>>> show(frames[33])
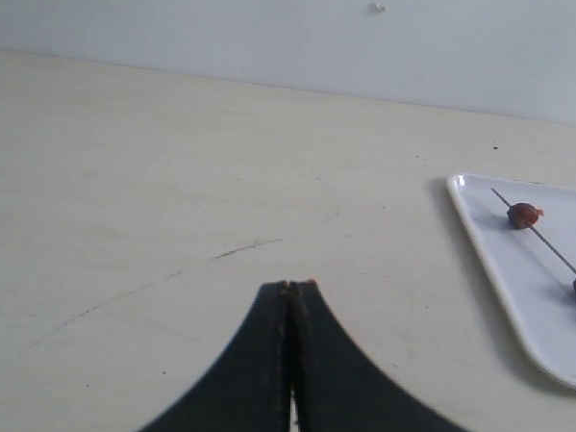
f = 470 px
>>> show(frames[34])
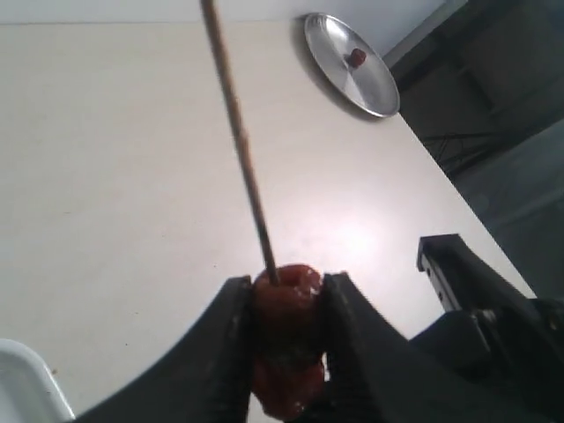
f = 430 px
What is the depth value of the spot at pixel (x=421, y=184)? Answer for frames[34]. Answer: 63.8 centimetres
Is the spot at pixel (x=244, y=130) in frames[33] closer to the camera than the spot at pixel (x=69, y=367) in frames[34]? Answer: no
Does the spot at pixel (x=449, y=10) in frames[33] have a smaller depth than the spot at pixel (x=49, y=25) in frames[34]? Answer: no
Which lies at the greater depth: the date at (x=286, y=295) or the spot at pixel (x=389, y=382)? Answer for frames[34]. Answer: the date at (x=286, y=295)
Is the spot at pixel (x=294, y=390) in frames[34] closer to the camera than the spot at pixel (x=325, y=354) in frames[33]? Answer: no
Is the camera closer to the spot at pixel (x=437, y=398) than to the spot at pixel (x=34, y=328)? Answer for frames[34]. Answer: yes
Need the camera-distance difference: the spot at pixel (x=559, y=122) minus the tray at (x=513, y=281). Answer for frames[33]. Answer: 30.5 centimetres
